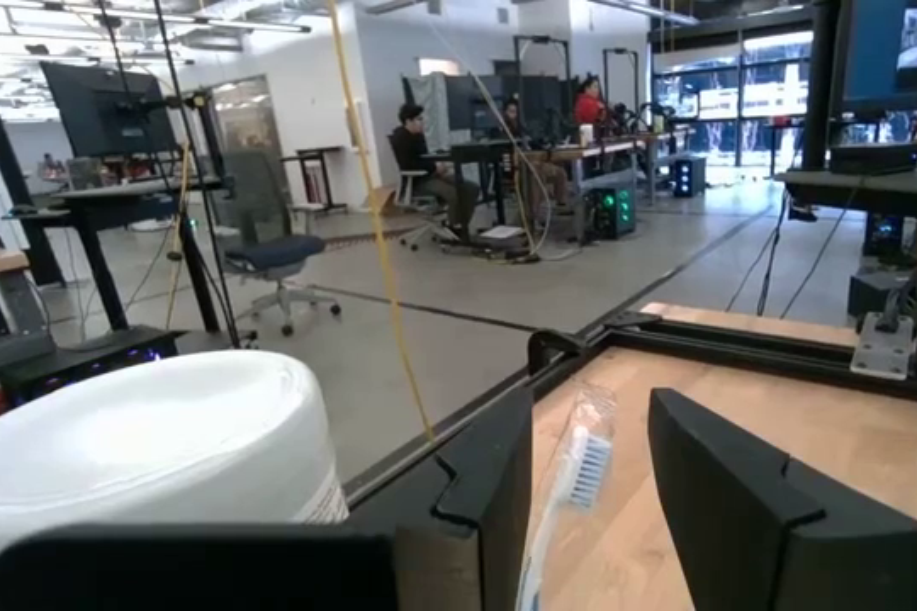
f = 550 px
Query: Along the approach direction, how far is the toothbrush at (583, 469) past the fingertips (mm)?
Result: 81
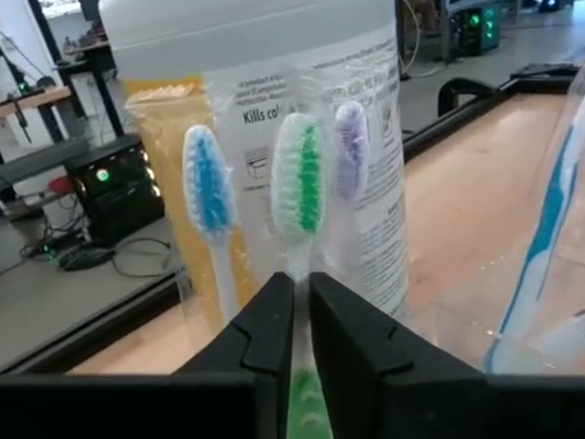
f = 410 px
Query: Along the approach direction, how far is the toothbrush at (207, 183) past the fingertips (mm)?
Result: 17
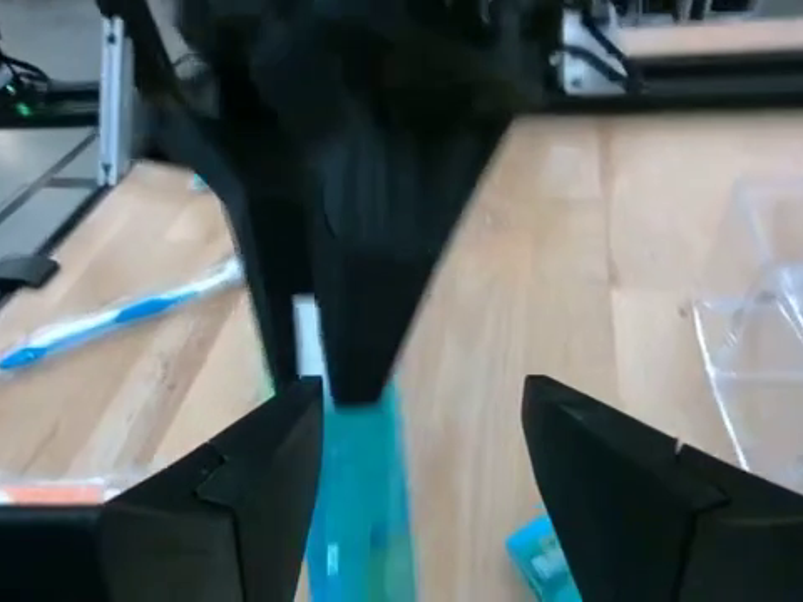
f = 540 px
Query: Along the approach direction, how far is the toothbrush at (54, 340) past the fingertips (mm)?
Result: 226
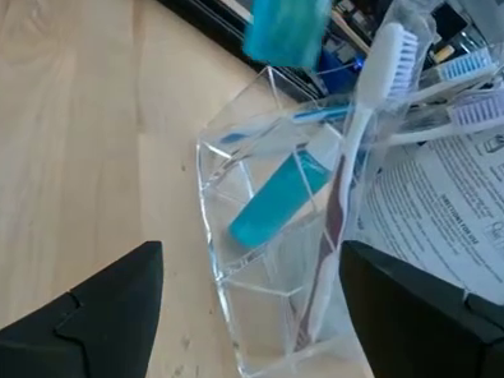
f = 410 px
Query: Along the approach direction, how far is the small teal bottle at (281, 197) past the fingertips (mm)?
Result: 140
